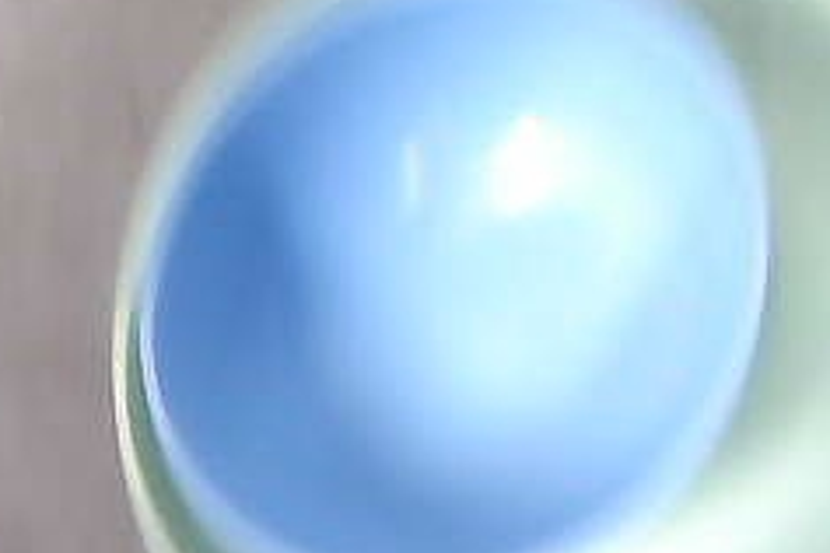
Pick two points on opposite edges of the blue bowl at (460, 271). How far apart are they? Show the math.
Actual size ≈ 13.4 cm
Opposite edges: (152, 264), (765, 264)
Apparent size = 765 - 152 = 613 px
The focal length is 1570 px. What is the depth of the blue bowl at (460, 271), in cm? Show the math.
Depth = focal length × actual size / apparent size = 1570 × 13.4 / 613 = 34.3 cm
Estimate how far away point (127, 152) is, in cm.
41.8
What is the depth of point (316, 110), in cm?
35.7
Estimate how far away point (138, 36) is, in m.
0.43
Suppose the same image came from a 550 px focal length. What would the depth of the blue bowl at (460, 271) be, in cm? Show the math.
Depth = focal length × actual size / apparent size = 550 × 13.4 / 613 = 12.0 cm
